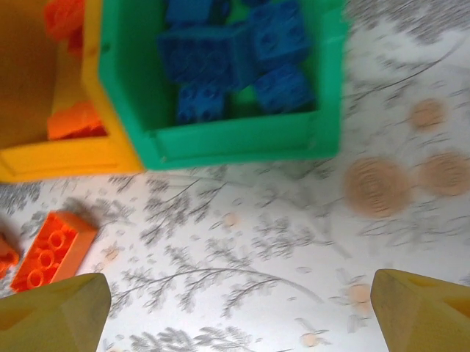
Q: Need to align with the green plastic bin near (144, 97): what's my horizontal and vertical correction?
A: Translate 5.5cm left and 4.2cm up.
Q: In the end effector frame, what up/down move lines me up with the orange-yellow bin near (41, 78)?
A: That's 4.5cm up, gripper frame.
Q: With 20cm more along my pointing direction, would I still be short of the red-orange plastic brick near (64, 238)? Yes or no?
A: No
Q: Lateral offset, tool tip to the orange-yellow bin near (41, 78)?
A: Something like 16.5cm left.
Q: Would a 20cm advance of the TCP along its approach vector fall short of the green plastic bin near (144, 97)? Yes or no?
A: No
Q: How should I move, left or right, to get my gripper in line with the red-orange plastic brick near (64, 238)?
A: Should be left.
